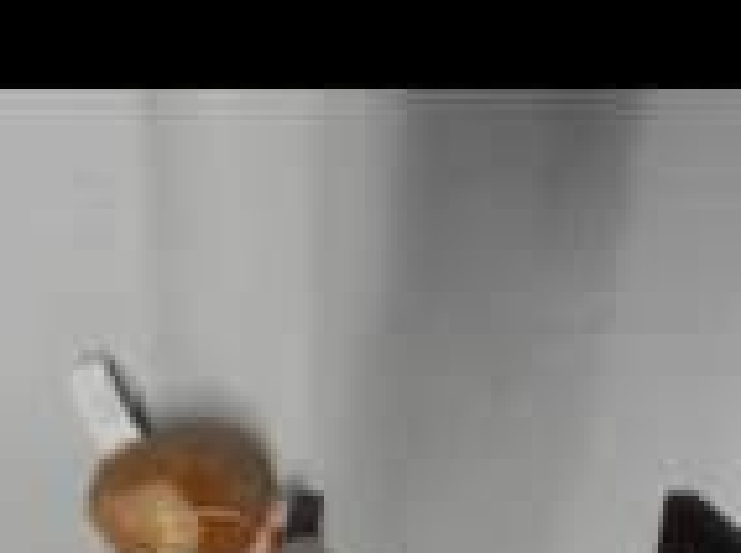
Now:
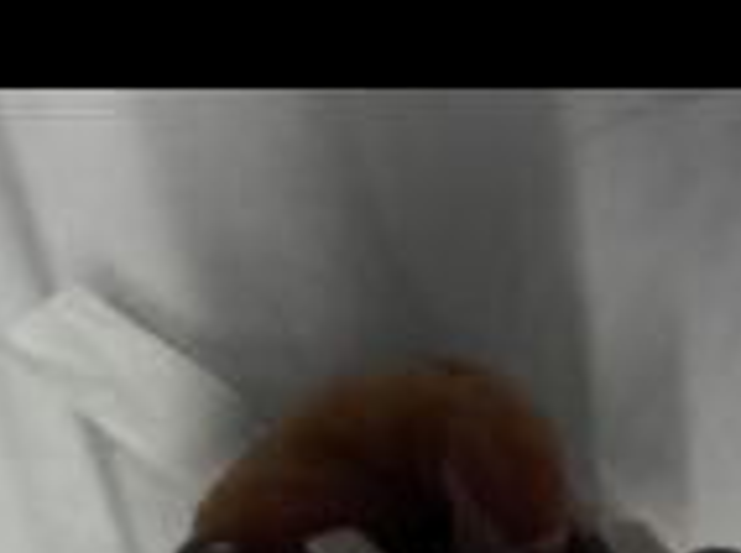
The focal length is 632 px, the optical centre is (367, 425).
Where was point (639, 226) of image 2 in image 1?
[337, 382]
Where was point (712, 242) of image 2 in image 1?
[365, 395]
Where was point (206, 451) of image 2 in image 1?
[141, 425]
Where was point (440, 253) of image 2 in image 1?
[256, 371]
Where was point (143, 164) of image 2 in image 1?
[141, 305]
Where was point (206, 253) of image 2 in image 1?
[159, 346]
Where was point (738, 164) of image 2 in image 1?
[378, 368]
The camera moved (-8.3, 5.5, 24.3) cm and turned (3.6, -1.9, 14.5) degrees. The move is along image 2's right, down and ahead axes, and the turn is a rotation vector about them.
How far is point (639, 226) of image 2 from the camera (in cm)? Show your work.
Match in image 1: (337, 382)
Lens distortion: small
Corrected for the turn = (337, 382) rotated by (-3.6, 1.9, -14.5) degrees = (353, 428)
Shift in x = 353 - 639 = -286 px
Pixels from centre = 353 - 367 = -14 px
Depth = (focal length × move right - pixels from centre × move ahead) / shift = (632 × (-8.3) - (-14) × 24.3) / (-286) = (-5245.6 - (-340.2)) / (-286) = -4905.4 / (-286) = 17.2 cm
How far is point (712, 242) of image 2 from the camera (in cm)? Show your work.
Match in image 1: (365, 395)
Lens distortion: small
Corrected for the turn = (365, 395) rotated by (-3.6, 1.9, -14.5) degrees = (383, 433)
Shift in x = 383 - 712 = -329 px
Pixels from centre = 383 - 367 = 16 px
Depth = (focal length × move right - pixels from centre × move ahead) / shift = (632 × (-8.3) - 16 × 24.3) / (-329) = (-5245.6 - 388.8) / (-329) = -5634.4 / (-329) = 17.1 cm
